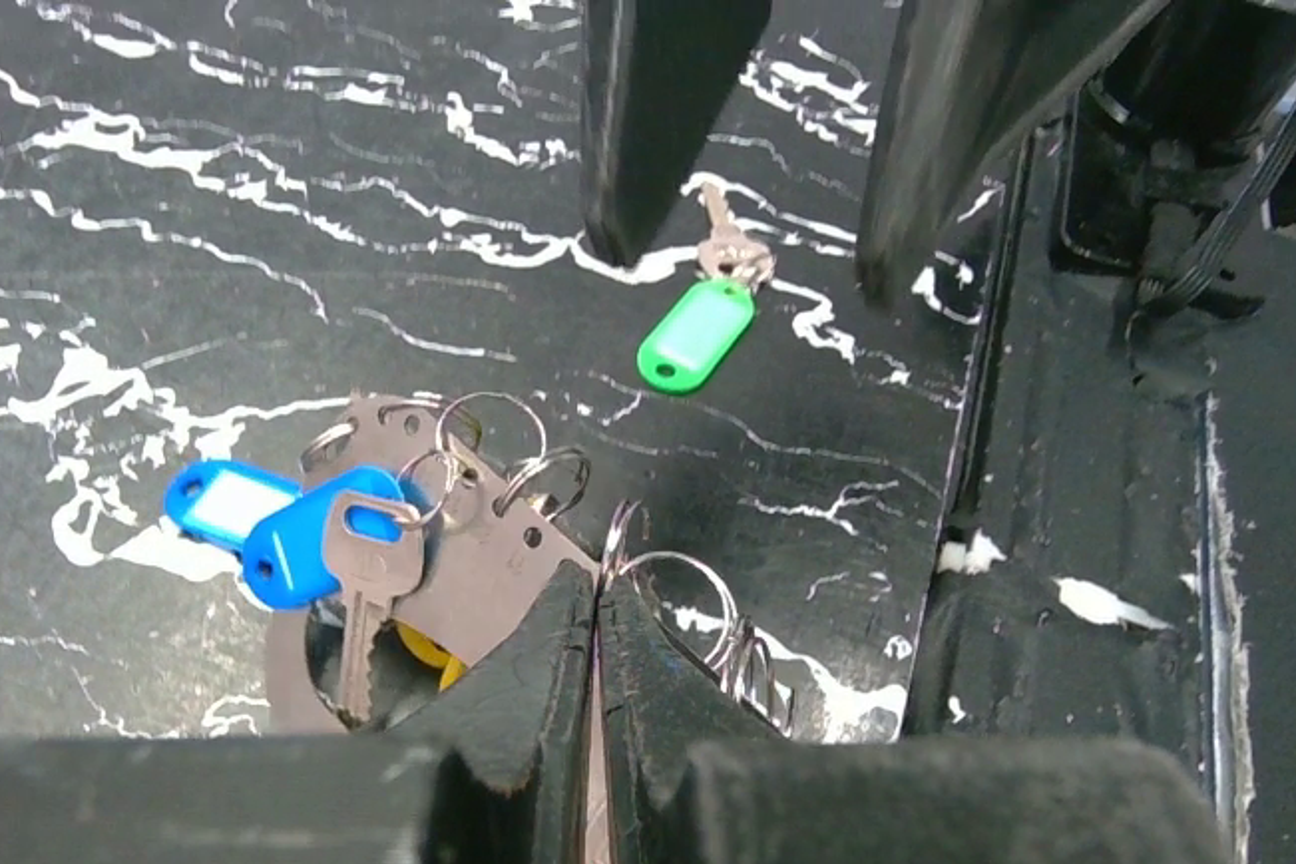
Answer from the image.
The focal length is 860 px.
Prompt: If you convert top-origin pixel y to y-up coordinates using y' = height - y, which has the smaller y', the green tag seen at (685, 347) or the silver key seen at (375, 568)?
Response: the silver key

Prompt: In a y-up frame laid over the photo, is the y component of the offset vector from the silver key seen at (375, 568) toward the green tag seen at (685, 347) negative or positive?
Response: positive

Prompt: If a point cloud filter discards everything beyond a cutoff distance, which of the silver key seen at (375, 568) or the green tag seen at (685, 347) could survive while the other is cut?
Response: the silver key

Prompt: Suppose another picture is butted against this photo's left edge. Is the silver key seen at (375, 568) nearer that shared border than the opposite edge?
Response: yes

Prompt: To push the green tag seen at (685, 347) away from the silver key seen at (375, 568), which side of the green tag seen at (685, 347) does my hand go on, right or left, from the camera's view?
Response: left

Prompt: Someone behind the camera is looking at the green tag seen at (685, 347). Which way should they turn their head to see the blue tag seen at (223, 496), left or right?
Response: left

